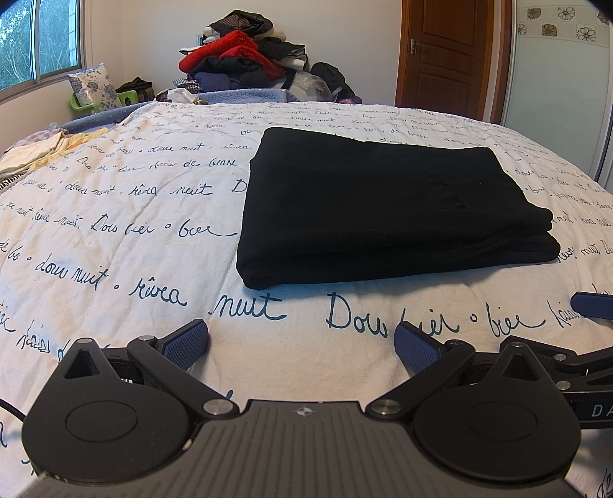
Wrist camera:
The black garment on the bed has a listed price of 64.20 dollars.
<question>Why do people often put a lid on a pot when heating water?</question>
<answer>A lid keeps the heat in, so the water boils faster and uses less energy.</answer>
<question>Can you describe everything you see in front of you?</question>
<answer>I see a folded black garment lying on a pale sheet covered in dark handwritten-style words. Behind it are a heap of clothes in red and dark colours, a brown wooden door, and a window with a patterned pillow near it. My gripper's black fingers with blue pads are at the bottom of the view.</answer>
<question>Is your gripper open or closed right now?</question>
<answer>My gripper is open, with its two padded fingers spread well apart.</answer>
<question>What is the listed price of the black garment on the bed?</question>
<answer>64.20 dollars</answer>
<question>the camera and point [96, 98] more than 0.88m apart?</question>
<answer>Yes.</answer>
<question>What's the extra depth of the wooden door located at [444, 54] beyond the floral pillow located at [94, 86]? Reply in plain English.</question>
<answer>Relative to the floral pillow located at [94, 86], the wooden door located at [444, 54] is further back by 0.35m.</answer>
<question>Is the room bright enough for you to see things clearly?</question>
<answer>Yes, the room is well lit and the main things in view are easy to make out.</answer>
